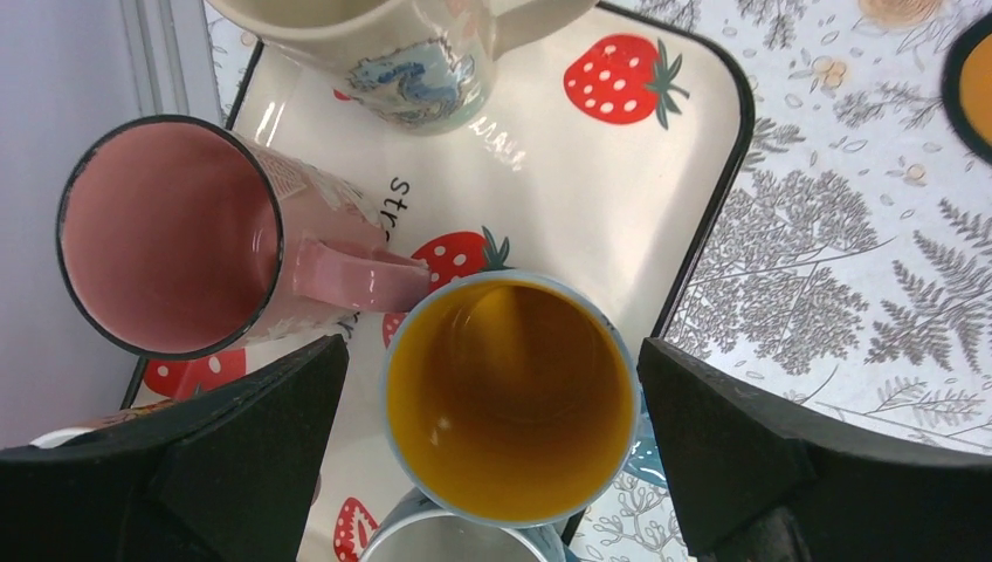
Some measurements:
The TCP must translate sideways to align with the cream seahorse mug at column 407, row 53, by 1 in to the left.
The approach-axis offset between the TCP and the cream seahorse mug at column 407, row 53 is 3 in.
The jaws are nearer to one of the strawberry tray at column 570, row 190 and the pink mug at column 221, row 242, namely the strawberry tray.
